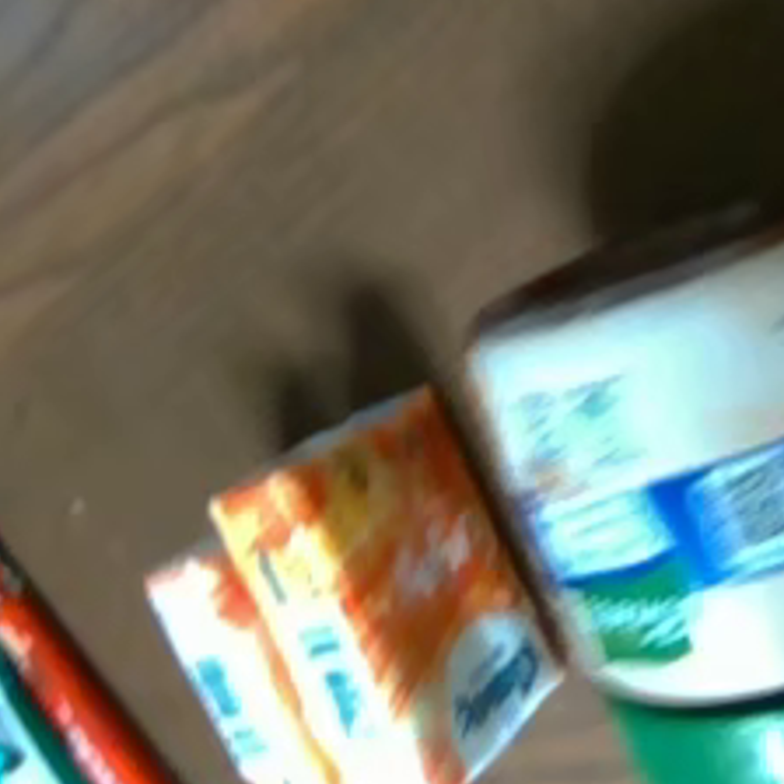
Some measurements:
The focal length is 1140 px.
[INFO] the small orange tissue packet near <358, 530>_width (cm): 5.3
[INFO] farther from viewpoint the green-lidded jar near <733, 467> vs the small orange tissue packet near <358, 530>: small orange tissue packet
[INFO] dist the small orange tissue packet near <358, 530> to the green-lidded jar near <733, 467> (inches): 3.6
